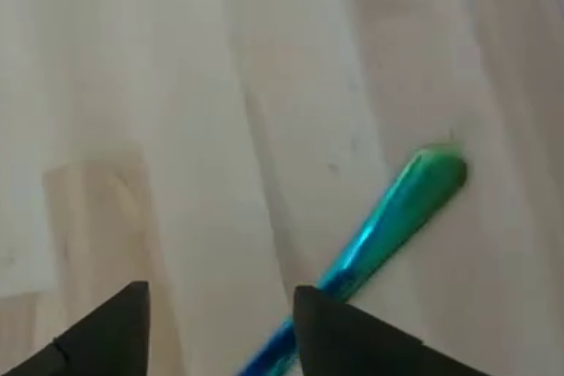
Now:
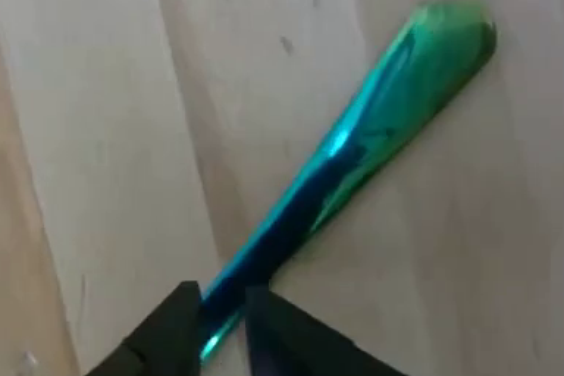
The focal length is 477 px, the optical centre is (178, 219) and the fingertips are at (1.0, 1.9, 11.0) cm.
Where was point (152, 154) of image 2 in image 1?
[243, 234]
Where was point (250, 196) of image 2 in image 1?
[308, 263]
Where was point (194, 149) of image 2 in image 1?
[273, 230]
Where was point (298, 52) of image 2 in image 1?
[341, 173]
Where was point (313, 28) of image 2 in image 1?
[351, 158]
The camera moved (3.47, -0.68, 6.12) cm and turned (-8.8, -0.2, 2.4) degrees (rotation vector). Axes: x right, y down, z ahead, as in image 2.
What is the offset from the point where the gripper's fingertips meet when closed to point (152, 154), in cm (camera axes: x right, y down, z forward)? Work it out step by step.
In image 1: (243, 234)
Lens distortion: small
Corrected for the turn = (243, 234) rotated by (8.8, 0.2, -2.4) degrees = (244, 158)
Shift in x = 244 - 152 = 92 px
Pixels from centre = 244 - 178 = 66 px
Depth = (focal length * move right - pixels from centre * move ahead) / shift = (477 * 3.47 - 66 * 6.12) / 92 = (1655.19 - 403.92) / 92 = 1251.27 / 92 = 13.6 cm
Right of the camera = (x - centre x) * depth / focal length = (152 - 178) * 13.6 / 477 = -0.7 cm
Down from the camera = (y - centre y) * depth / focal length = (154 - 219) * 13.6 / 477 = -1.9 cm
From the fingertips = (right, down, depth) - fingertips = (-0.7, -1.9, 13.6) - (1.0, 1.9, 11.0) = (-1.7, -3.8, 2.6) cm
Between the fingers? no
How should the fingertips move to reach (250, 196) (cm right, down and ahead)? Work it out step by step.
In image 1: (308, 263)
Lens distortion: small
Corrected for the turn = (308, 263) rotated by (8.8, 0.2, -2.4) degrees = (310, 184)
Shift in x = 310 - 250 = 60 px
Pixels from centre = 310 - 178 = 132 px
Depth = (focal length * move right - pixels from centre * move ahead) / shift = (477 * 3.47 - 132 * 6.12) / 60 = (1655.19 - 807.84) / 60 = 847.35 / 60 = 14.1 cm
Right of the camera = (x - centre x) * depth / focal length = (250 - 178) * 14.1 / 477 = 2.1 cm
Down from the camera = (y - centre y) * depth / focal length = (196 - 219) * 14.1 / 477 = -0.7 cm
From the fingertips = (right, down, depth) - fingertips = (2.1, -0.7, 14.1) - (1.0, 1.9, 11.0) = (1.1, -2.6, 3.1) cm
Between the fingers? no
